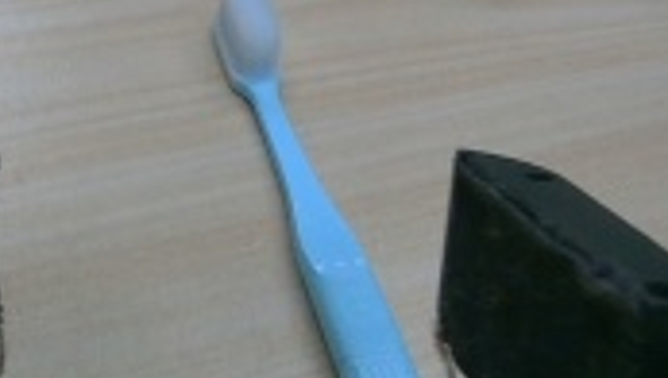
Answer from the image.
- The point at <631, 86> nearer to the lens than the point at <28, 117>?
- Nope
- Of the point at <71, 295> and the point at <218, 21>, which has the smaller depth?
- The point at <71, 295>
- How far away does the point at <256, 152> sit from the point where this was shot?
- 7.2 inches
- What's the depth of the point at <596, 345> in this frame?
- 3.1 inches
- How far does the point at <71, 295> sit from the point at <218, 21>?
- 3.3 inches
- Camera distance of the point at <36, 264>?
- 5.9 inches
